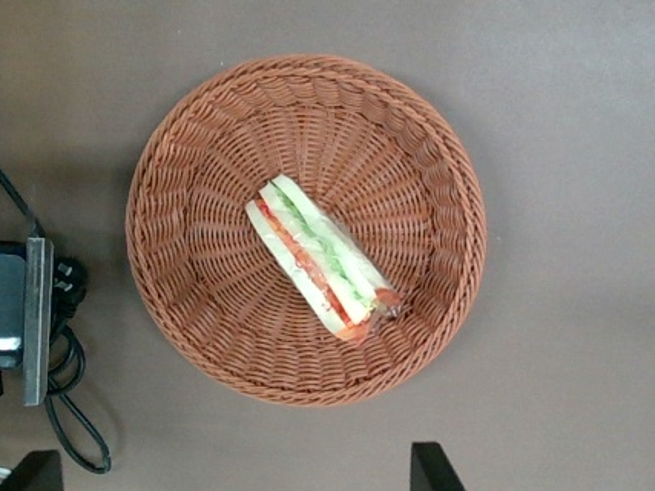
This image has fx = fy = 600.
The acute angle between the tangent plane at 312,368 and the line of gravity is 33 degrees.
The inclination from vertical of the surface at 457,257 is 25 degrees.
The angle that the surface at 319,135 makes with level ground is 4 degrees.
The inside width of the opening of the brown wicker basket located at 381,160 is 10.7 inches.
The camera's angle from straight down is 15 degrees.
